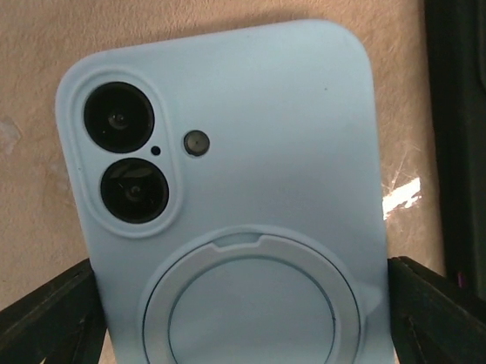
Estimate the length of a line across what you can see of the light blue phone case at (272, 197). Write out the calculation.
True span ~ 7.1 cm
Endpoints: (78, 214), (380, 189)
Span in pixels = sqrt((380 - 78)**2 + (214 - 189)**2) = 303 px
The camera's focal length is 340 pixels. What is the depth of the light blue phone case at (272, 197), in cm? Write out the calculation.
Distance = focal length * true span / span in pixels = 340 * 7.1 / 303 = 8.0 cm
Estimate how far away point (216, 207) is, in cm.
7.8
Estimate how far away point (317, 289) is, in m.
0.08
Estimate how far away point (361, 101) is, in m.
0.08
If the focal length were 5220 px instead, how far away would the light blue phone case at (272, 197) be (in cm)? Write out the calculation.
Distance = focal length * true span / span in pixels = 5220 * 7.1 / 303 = 122.3 cm
